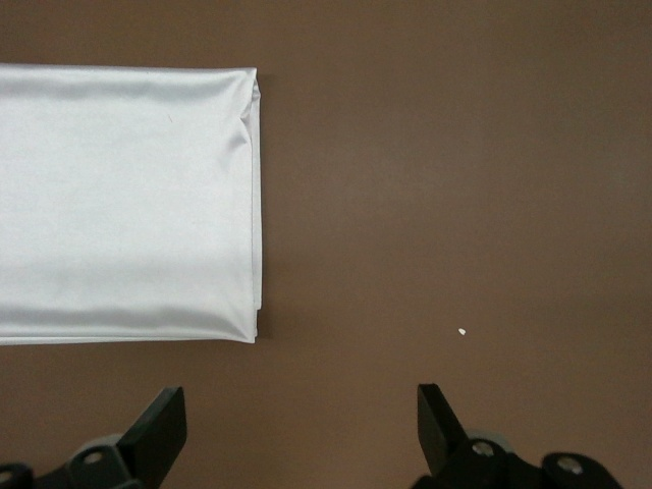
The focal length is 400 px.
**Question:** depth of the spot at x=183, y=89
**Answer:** I'd estimate 50 centimeters.

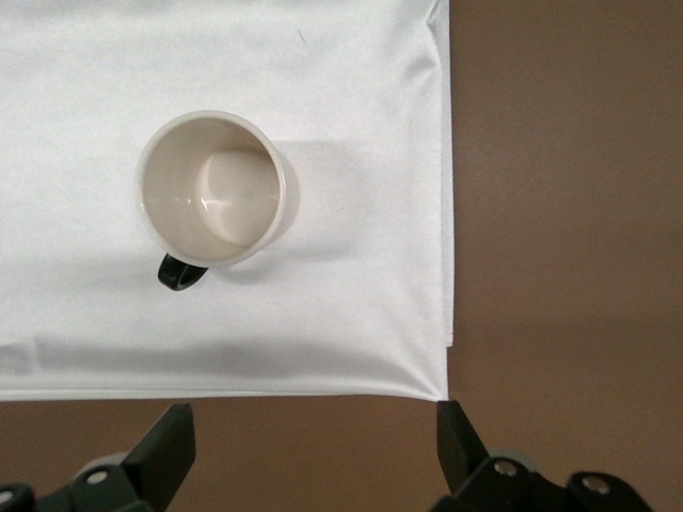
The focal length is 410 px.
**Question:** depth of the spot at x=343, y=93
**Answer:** I'd estimate 32 centimeters.

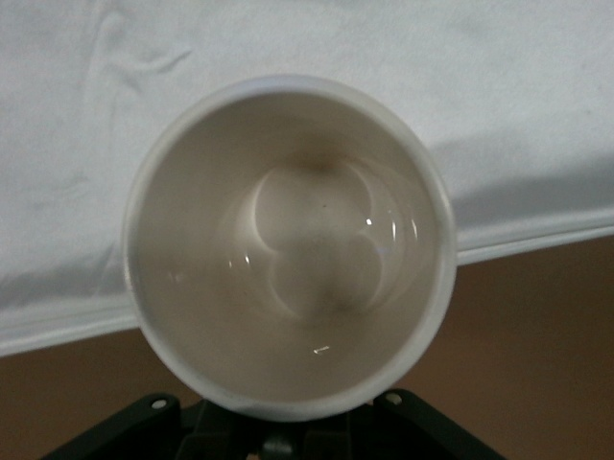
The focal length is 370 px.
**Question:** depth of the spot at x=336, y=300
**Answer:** I'd estimate 18 centimeters.

